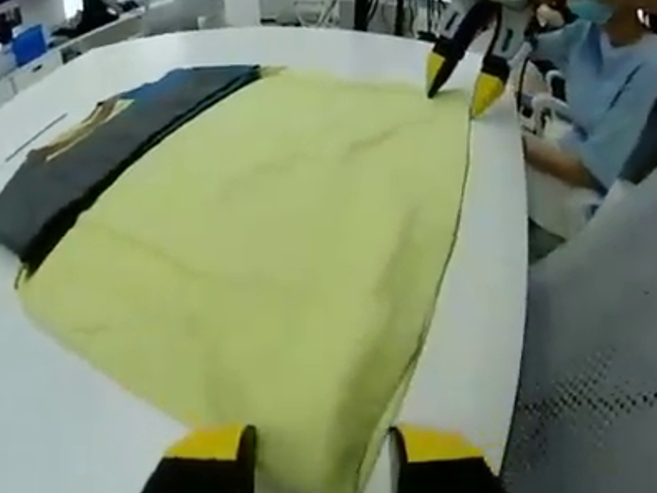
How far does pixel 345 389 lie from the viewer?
0.412 feet

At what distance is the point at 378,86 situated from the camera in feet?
1.111

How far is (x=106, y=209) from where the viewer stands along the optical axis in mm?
202

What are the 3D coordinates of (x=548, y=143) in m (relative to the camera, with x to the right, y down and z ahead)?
(0.495, -0.246, 0.654)

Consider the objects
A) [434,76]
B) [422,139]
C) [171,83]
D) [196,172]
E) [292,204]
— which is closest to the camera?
[292,204]

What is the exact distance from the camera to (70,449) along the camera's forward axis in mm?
100

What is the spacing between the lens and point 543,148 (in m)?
0.632

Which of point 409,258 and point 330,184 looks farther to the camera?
point 330,184

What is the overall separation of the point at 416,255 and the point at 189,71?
387 mm

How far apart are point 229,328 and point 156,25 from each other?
2893 millimetres

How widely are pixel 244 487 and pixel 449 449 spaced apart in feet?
0.199

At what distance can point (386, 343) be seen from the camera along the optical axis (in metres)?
0.140

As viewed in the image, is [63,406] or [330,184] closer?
[63,406]

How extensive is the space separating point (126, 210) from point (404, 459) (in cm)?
20.9

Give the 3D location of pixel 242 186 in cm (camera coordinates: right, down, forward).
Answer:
(-5.3, -3.9, 21.3)

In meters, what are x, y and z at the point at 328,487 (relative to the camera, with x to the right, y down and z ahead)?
(0.000, 0.082, 0.100)

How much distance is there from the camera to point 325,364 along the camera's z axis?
133 millimetres

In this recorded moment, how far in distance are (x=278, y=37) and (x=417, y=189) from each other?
494 millimetres

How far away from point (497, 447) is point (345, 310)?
3.47 inches

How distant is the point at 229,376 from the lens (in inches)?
5.06

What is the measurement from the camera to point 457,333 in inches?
5.68

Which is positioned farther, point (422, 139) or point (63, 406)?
point (422, 139)

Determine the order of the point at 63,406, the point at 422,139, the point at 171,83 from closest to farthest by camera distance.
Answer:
the point at 63,406 < the point at 422,139 < the point at 171,83
